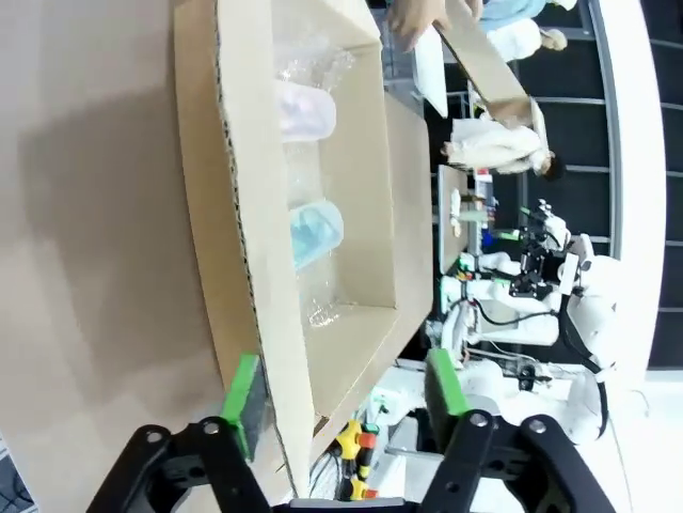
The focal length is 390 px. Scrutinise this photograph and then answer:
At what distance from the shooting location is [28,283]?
177mm

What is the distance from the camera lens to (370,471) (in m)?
1.246

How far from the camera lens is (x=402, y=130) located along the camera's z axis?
0.872 m

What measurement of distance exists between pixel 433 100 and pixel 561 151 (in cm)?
348.8

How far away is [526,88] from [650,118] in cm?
157.1

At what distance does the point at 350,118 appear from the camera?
1.513 ft

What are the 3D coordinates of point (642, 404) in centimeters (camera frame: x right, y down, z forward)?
(364.8, 171.4, 343.0)

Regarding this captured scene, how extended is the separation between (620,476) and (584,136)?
3665mm

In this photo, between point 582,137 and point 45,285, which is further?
point 582,137

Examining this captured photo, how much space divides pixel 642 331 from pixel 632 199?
5.607ft

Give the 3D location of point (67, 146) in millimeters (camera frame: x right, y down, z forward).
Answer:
(-173, -73, 195)

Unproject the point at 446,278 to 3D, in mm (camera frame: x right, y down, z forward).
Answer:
(626, 95, 2237)

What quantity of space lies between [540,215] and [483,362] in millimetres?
1495

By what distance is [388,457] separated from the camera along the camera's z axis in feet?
4.368

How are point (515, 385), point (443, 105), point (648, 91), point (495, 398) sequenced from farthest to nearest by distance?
1. point (648, 91)
2. point (515, 385)
3. point (443, 105)
4. point (495, 398)

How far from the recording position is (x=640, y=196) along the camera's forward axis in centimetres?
349.3

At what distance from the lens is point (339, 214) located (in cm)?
49.1

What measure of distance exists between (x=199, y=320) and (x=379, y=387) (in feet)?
2.968

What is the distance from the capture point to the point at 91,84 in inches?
7.99

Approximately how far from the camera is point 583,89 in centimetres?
356.9

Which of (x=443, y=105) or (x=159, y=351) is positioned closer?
(x=159, y=351)

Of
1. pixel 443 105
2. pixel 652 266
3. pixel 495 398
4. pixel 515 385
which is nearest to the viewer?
pixel 495 398

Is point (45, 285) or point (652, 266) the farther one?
point (652, 266)
